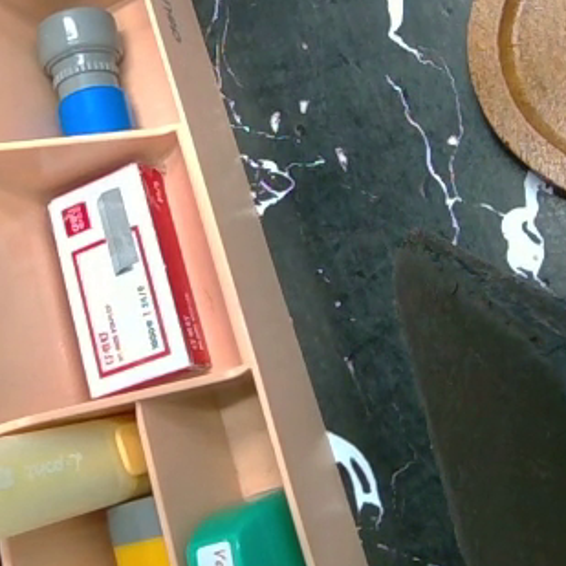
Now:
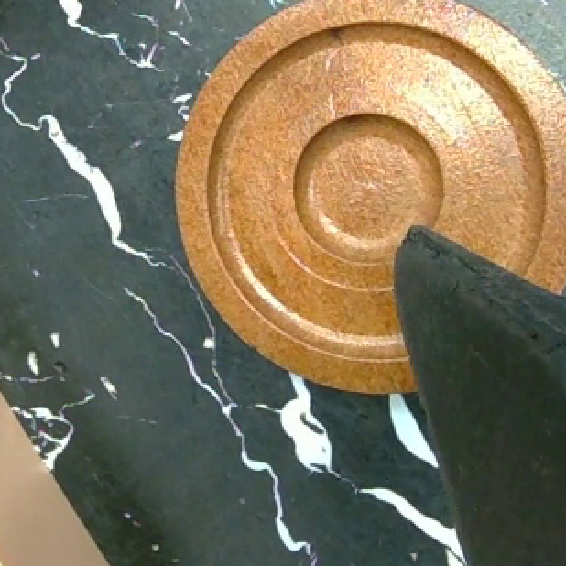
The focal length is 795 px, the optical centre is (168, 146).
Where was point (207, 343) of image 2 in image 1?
[452, 140]
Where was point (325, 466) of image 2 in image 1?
[531, 272]
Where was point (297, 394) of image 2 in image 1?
[526, 204]
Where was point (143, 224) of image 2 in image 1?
[425, 24]
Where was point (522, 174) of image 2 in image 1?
out of view
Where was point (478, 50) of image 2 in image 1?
out of view
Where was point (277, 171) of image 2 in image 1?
out of view
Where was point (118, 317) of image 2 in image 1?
[371, 100]
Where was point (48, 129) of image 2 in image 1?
out of view
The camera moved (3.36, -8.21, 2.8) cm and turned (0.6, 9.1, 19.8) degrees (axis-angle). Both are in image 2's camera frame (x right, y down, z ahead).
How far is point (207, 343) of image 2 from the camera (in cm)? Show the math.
In image 1: (452, 140)
Lens distortion: small
Corrected for the turn = (452, 140) rotated by (-0.6, -9.1, -19.8) degrees = (302, 77)
Shift in y = 77 - 343 = -266 px
Pixels from centre = 77 - 146 = -69 px
Depth = (focal length * move down - pixels from centre * move ahead) / shift = (795 * (-8.21) - (-69) * 2.8) / (-266) = (-6526.95 - (-193.2)) / (-266) = -6333.75 / (-266) = 23.8 cm
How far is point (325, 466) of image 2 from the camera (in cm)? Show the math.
In image 1: (531, 272)
Lens distortion: small
Corrected for the turn = (531, 272) rotated by (-0.6, -9.1, -19.8) degrees = (411, 171)
Shift in y = 171 - 466 = -295 px
Pixels from centre = 171 - 146 = 25 px
Depth = (focal length * move down - pixels from centre * move ahead) / shift = (795 * (-8.21) - 25 * 2.8) / (-295) = (-6526.95 - 70) / (-295) = -6596.95 / (-295) = 22.4 cm
